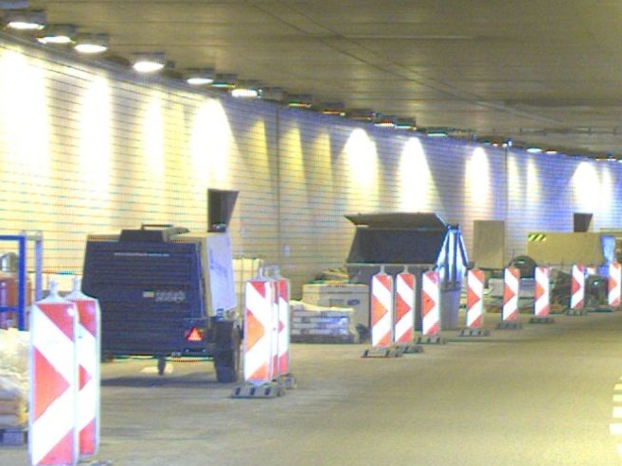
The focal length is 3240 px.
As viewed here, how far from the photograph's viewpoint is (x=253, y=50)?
49.3 meters

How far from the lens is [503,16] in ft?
137

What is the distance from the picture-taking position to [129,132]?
4910 cm

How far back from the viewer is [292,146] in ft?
206

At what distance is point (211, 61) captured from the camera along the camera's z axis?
52849mm

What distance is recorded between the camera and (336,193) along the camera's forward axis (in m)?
67.3

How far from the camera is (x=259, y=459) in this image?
23.1m

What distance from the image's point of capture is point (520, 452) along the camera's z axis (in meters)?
24.1

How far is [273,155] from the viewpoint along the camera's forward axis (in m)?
60.9
